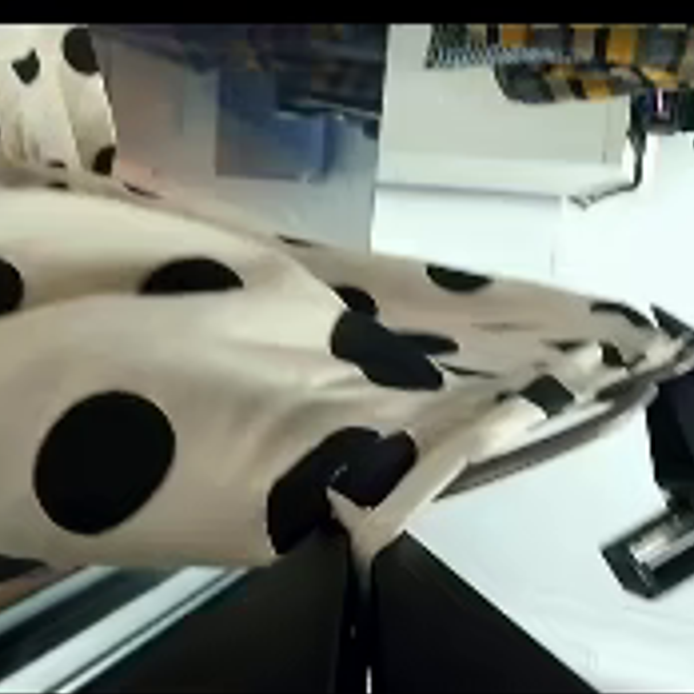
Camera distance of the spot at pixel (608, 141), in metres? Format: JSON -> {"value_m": 1.717}
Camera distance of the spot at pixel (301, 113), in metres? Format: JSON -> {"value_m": 0.891}
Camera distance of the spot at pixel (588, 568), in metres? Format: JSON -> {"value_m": 2.469}
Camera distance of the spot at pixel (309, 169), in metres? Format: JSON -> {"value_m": 0.923}
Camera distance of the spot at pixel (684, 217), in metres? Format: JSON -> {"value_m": 2.392}
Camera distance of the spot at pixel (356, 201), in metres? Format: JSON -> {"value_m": 1.053}
